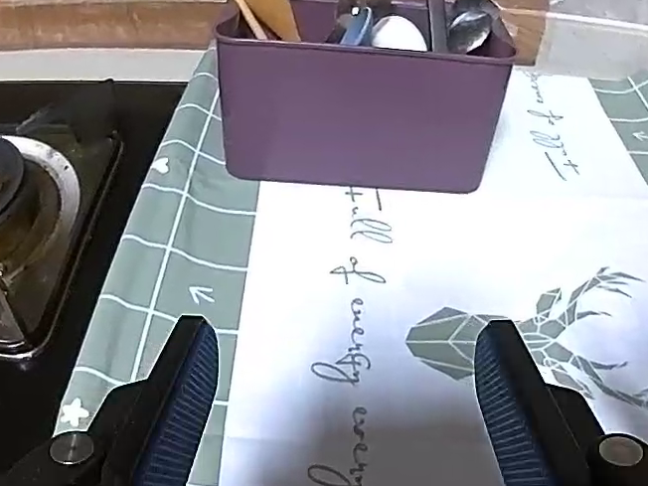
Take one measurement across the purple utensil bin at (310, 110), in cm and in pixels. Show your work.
Actual size ~ 17.9 cm
Edge pixels: (219, 80), (503, 101)
Apparent size = sqrt((503 - 219)**2 + (101 - 80)**2) = 285 px
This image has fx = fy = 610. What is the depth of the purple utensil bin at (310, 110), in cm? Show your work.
Distance from the camera = focal length * actual size / apparent size = 610 * 17.9 / 285 = 38.3 cm
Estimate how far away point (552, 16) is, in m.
0.551
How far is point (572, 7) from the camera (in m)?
0.555
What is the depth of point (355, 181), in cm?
41.4
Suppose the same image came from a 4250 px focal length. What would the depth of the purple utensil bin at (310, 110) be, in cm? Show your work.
Distance from the camera = focal length * actual size / apparent size = 4250 * 17.9 / 285 = 266.9 cm
